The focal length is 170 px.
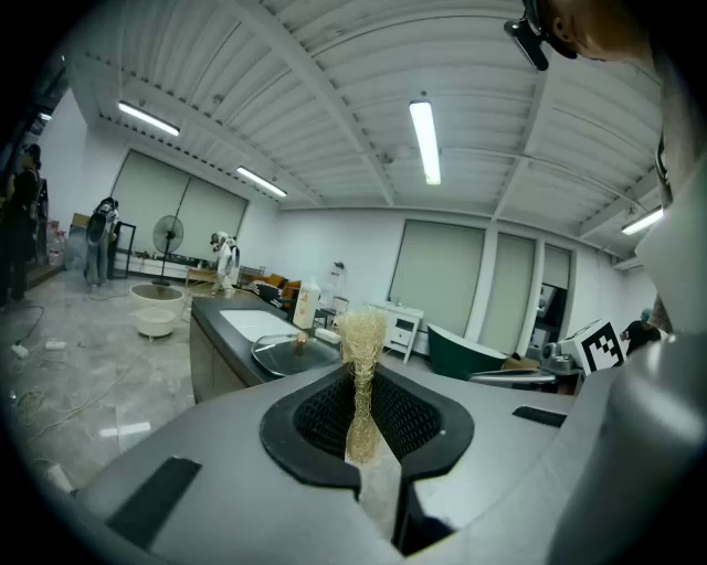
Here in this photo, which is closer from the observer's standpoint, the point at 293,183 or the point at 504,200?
the point at 504,200

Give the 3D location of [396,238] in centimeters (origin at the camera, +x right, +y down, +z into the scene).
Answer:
(78.5, -92.9, 347.5)

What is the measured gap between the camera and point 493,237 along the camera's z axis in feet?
8.734

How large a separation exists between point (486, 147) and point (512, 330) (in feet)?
9.742

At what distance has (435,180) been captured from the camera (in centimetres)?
198.4

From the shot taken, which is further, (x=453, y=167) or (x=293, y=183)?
(x=293, y=183)

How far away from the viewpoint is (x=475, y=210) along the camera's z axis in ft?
8.653

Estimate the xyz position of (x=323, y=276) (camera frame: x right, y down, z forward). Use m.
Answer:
(-0.889, -0.142, 4.058)

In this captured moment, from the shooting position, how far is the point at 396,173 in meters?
2.583

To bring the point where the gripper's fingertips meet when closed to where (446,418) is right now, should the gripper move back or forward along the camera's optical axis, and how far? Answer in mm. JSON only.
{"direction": "back", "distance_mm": 66}

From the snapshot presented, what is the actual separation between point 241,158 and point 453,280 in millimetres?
5066

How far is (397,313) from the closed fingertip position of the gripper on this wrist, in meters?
2.745

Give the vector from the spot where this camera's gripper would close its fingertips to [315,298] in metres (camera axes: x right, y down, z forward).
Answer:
(-0.240, 0.033, 0.757)

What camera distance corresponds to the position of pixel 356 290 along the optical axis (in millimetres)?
3675

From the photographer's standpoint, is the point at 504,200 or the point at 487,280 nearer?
the point at 504,200

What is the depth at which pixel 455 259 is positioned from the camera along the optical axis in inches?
118.54

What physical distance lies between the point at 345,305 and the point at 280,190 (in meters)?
2.941

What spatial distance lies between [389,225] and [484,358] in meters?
3.047

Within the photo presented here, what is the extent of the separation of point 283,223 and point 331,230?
6.720ft

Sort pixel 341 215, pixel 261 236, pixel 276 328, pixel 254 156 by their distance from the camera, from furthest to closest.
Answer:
pixel 261 236, pixel 341 215, pixel 254 156, pixel 276 328

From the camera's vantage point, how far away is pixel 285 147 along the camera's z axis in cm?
232.4

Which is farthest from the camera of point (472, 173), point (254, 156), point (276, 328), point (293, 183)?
point (293, 183)

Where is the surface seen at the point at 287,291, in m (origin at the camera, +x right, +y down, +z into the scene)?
(-1.565, 0.213, 3.497)

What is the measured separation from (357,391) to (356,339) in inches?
1.32

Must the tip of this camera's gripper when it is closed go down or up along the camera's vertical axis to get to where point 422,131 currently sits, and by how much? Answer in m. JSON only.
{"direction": "up", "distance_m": 1.558}

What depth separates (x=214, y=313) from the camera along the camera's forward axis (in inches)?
25.07

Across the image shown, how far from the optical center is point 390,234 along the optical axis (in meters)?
3.535
